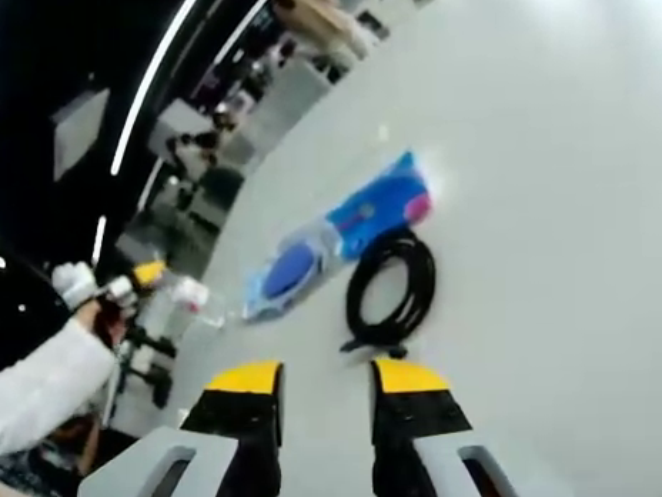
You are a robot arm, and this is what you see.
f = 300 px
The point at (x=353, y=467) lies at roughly 19.2 centimetres from the camera.
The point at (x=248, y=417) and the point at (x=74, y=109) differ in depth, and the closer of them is the point at (x=248, y=417).
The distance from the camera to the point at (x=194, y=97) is 331.0 centimetres.
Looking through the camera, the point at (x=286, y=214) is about 60.7 centimetres away.
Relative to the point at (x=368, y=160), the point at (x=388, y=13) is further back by 178.6 centimetres.
